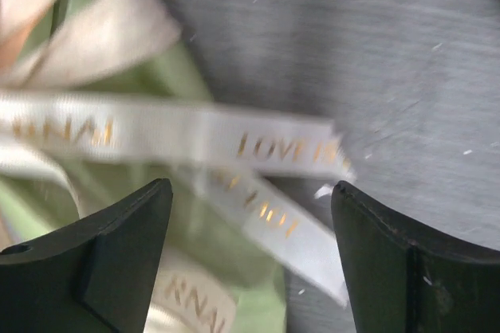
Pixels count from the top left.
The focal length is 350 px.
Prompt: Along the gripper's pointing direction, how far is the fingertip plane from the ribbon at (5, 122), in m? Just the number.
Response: 0.026

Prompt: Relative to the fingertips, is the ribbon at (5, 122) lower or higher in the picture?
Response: higher

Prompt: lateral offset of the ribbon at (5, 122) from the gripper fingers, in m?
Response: left: 0.111

